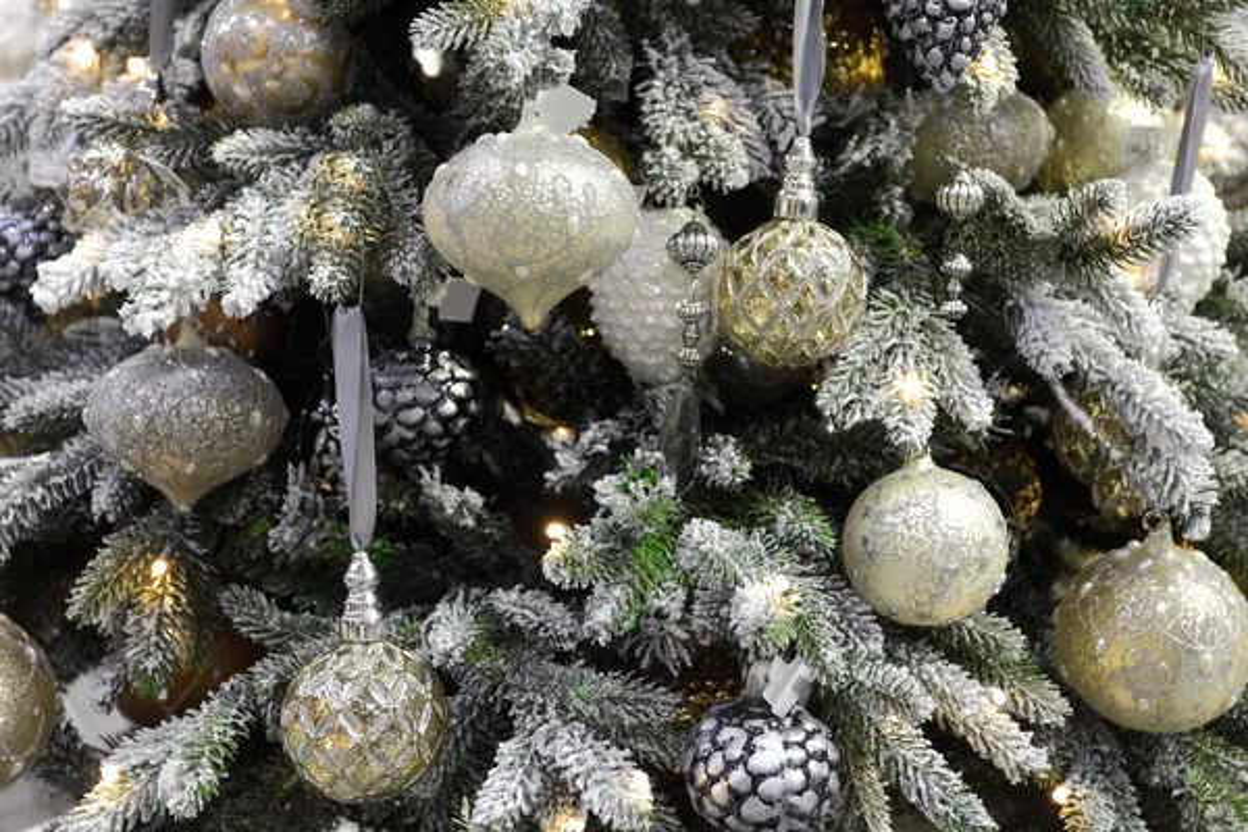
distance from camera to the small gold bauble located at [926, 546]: 1.06 metres
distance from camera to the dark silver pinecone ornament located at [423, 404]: 1.12 metres
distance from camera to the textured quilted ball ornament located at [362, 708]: 1.04 metres
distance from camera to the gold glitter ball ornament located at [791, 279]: 1.03 metres
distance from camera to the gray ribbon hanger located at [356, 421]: 1.07 metres
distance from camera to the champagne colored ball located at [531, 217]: 0.99 metres
